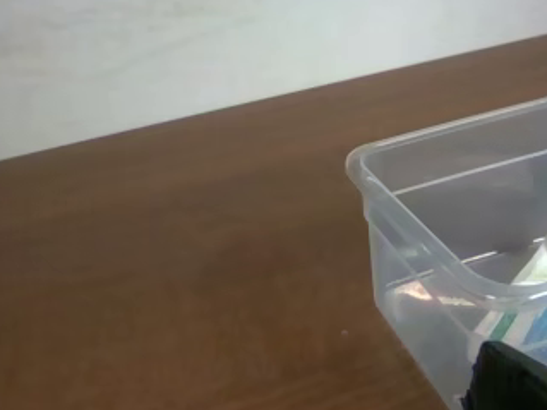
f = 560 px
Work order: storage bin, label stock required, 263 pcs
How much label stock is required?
The work order requires 263 pcs of label stock.
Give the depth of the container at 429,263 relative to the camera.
It's 0.242 m away.
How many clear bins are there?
One
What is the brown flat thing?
A table or similar surface
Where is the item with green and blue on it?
In the clear plastic bin
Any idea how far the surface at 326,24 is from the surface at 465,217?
Looks like 0.342 m.
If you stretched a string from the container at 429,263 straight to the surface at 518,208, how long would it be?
That's roughly 0.151 m.
